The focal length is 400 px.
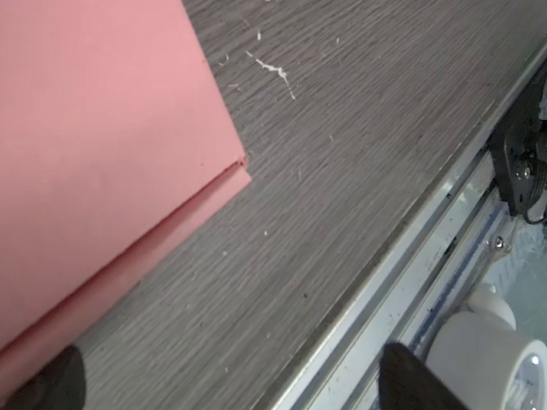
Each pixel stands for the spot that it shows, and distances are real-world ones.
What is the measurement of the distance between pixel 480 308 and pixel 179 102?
267 mm

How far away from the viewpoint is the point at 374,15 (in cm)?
20.5

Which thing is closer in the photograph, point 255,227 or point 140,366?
point 140,366

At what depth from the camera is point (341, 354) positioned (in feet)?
0.721

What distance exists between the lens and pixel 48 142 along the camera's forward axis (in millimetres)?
75

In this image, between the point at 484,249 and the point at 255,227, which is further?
the point at 484,249

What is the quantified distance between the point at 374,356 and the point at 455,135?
0.142 m

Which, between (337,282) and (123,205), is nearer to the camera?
(123,205)

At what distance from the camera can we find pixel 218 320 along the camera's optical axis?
164mm

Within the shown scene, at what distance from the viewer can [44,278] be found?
0.255ft

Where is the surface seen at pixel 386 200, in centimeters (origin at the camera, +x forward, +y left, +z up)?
(23.2, -6.1, 0.4)

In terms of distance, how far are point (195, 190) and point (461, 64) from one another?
0.239m

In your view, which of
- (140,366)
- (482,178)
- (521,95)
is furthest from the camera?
(521,95)

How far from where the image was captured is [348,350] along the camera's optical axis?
22.4 cm

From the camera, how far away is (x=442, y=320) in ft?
0.923

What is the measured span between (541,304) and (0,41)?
1.494 ft

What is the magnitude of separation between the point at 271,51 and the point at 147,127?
0.296 feet

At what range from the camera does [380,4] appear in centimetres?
20.6

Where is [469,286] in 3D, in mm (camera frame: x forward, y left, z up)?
(300, -132, -49)

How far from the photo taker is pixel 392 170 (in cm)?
23.2

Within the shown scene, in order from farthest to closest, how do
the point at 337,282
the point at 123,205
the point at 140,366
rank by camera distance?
the point at 337,282, the point at 140,366, the point at 123,205

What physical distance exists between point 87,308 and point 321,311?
0.140m

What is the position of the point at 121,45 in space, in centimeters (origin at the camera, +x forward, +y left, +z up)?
(8.2, 3.4, 3.3)
